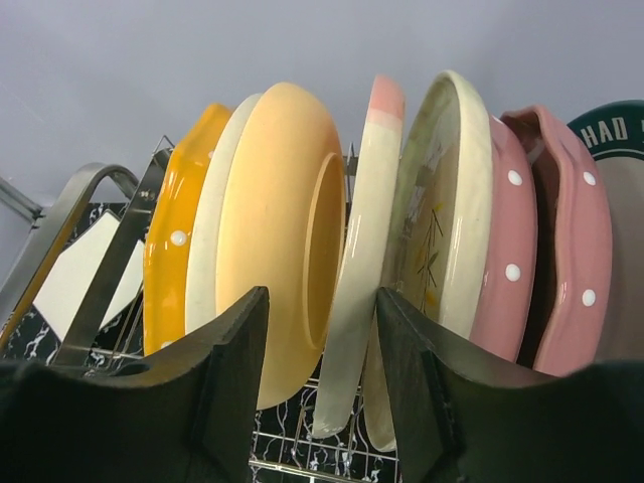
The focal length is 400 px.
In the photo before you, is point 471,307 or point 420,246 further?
point 420,246

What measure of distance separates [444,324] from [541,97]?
1.716ft

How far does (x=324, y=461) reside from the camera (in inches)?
21.93

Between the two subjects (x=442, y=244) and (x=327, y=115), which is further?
(x=327, y=115)

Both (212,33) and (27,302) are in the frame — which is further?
(212,33)

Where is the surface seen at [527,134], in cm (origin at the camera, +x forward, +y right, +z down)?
(20.0, 10.3, -5.7)

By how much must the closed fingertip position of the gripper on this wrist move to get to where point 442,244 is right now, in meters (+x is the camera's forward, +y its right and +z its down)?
(0.019, 0.051, -0.020)

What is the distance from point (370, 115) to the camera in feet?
0.526

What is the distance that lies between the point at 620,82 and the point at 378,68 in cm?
31.2

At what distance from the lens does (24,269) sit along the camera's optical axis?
0.877ft

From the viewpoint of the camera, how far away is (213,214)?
0.541 feet

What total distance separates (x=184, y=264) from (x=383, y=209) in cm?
9.3

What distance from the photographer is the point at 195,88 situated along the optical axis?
1.868 ft

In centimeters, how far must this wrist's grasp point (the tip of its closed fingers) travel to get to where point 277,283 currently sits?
3.1

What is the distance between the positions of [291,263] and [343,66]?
423mm

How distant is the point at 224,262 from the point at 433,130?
16.4cm

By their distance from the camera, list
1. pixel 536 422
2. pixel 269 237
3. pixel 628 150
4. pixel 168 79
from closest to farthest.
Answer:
1. pixel 536 422
2. pixel 269 237
3. pixel 628 150
4. pixel 168 79

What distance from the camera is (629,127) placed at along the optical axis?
0.201 meters

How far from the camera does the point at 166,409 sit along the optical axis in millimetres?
57

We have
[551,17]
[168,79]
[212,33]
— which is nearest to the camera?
[551,17]

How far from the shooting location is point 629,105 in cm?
19.8

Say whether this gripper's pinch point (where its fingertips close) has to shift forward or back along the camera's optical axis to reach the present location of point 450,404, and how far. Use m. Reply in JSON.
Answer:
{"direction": "back", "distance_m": 0.085}

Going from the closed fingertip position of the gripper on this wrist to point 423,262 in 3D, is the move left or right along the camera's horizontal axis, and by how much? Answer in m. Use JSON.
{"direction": "right", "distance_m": 0.050}

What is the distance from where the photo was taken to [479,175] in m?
0.142

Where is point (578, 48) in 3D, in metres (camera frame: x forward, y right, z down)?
(0.472, 0.305, -0.239)

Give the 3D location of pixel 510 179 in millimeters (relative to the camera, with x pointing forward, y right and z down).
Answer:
(161, 76, -27)

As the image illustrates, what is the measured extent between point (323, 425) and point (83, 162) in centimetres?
77.5
